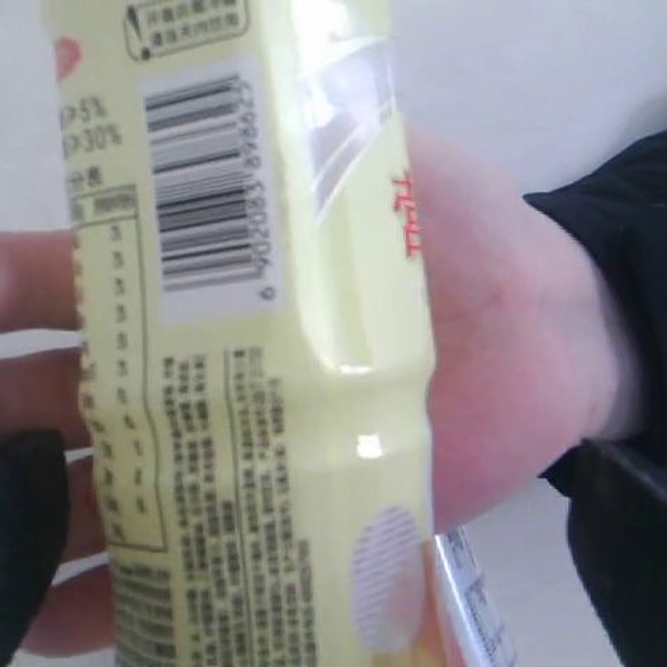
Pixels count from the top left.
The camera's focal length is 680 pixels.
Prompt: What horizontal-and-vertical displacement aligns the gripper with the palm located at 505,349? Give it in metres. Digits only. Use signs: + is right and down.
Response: (0.03, -0.02)

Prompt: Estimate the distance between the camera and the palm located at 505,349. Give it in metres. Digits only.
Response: 0.13

